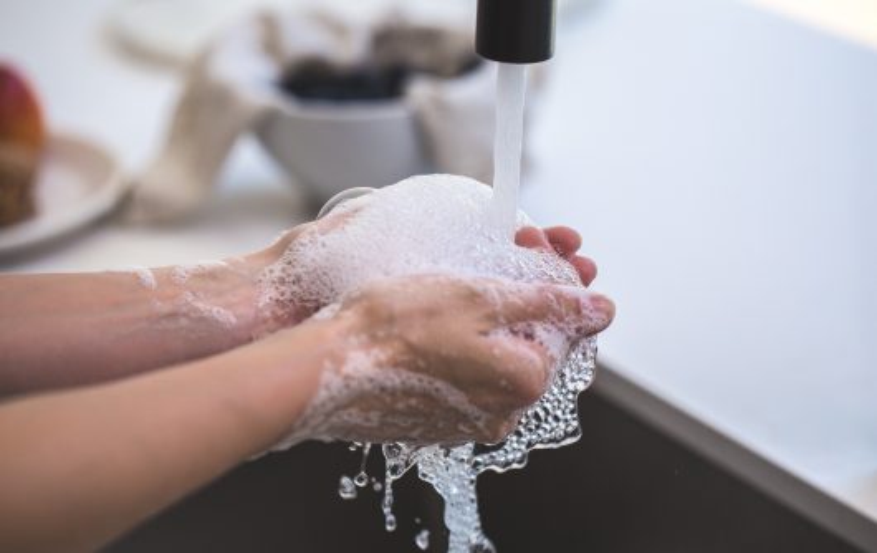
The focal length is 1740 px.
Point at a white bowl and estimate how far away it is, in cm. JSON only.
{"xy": [345, 143], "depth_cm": 147.1}
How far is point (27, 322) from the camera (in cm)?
108.6
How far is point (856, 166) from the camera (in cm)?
153.9
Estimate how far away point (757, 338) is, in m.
1.380
